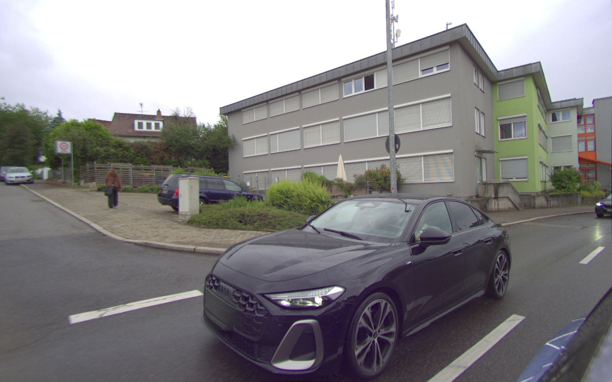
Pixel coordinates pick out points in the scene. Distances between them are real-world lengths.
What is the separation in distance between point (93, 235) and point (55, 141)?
20.0 meters

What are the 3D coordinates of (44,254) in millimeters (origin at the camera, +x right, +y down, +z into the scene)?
(-5084, 1268, 6240)

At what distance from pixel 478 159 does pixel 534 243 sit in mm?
13859

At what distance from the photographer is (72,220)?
33.7ft

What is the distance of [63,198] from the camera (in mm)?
16466

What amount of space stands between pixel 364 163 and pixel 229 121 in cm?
1657

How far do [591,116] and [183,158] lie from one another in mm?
48209

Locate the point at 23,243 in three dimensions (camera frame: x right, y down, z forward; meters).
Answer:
(-6.21, 1.20, 7.06)

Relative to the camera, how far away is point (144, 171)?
28806 mm

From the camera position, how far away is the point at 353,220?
475 cm

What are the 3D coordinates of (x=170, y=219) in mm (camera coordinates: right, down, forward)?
(-4279, 1013, 10262)

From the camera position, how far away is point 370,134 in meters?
22.3

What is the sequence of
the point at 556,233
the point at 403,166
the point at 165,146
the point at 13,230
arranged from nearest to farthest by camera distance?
the point at 13,230
the point at 556,233
the point at 403,166
the point at 165,146

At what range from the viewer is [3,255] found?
6.06m

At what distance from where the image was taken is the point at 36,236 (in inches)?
308

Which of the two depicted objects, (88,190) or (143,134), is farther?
(143,134)

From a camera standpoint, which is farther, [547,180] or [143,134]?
[143,134]

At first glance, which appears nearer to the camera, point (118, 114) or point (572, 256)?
point (572, 256)

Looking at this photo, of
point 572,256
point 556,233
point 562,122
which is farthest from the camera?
point 562,122

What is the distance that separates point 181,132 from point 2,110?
3502 centimetres

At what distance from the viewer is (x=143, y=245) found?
23.9ft

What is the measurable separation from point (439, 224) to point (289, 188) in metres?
8.55

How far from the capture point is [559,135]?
35652 mm
